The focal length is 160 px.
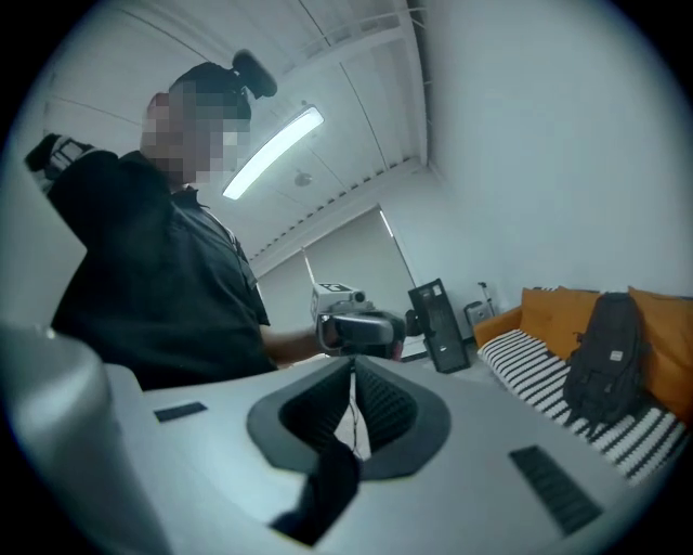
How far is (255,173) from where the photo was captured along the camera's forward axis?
1344 mm

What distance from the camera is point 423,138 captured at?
5.136 ft

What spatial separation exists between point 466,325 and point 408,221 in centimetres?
165.7

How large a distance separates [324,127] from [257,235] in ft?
7.327

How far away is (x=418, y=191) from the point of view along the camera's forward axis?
7.220 ft

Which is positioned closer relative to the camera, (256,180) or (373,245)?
(256,180)

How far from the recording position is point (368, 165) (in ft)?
6.859

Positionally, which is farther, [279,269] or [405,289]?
[279,269]

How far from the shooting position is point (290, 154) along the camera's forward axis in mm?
1525

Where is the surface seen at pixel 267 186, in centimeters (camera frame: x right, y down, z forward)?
(-107.6, -116.0, 185.9)

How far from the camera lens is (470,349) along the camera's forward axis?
66.73 inches

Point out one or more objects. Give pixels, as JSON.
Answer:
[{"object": "backpack", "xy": [609, 361]}]

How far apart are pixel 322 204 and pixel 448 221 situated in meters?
2.017

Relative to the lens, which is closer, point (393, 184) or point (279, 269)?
point (393, 184)

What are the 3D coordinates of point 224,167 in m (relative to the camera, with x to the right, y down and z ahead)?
(-1.374, -1.183, 1.335)

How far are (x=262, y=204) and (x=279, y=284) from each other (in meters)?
1.644

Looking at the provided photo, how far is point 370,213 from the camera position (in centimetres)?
258.5

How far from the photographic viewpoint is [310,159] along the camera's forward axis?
5.556 feet
